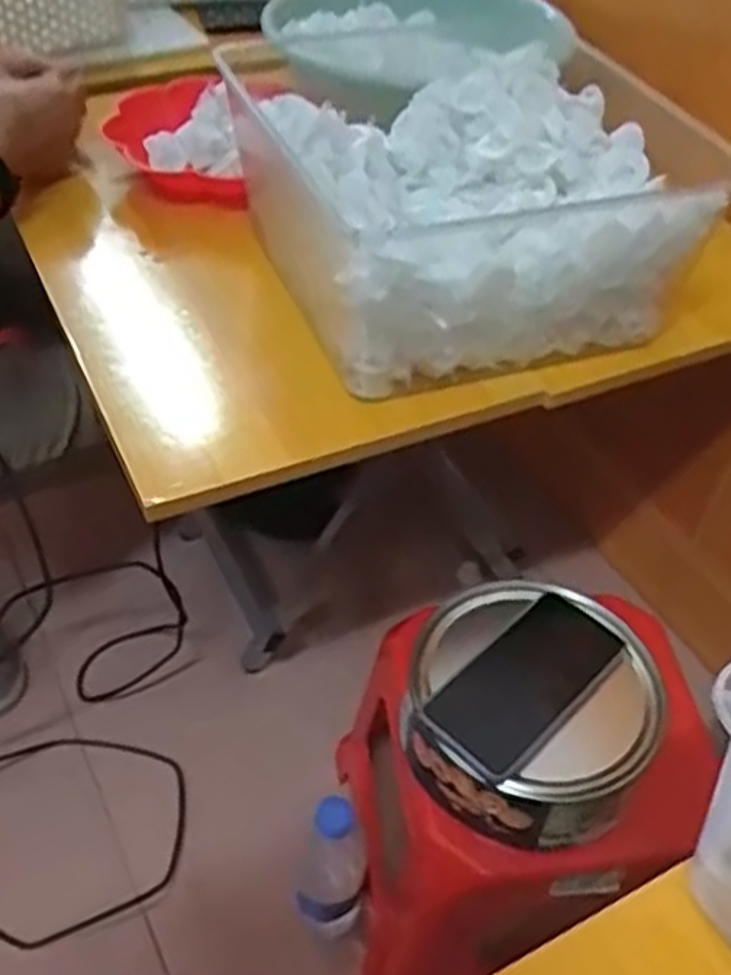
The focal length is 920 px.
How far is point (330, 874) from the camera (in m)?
0.784
